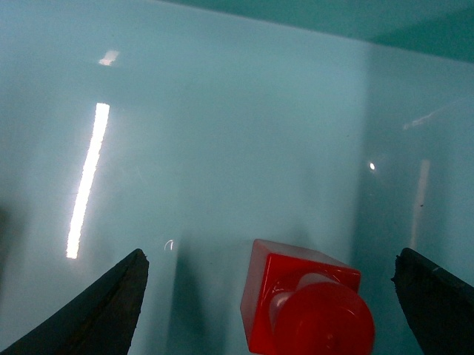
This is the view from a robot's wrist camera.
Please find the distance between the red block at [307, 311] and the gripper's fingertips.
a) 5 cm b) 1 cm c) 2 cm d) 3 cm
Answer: d
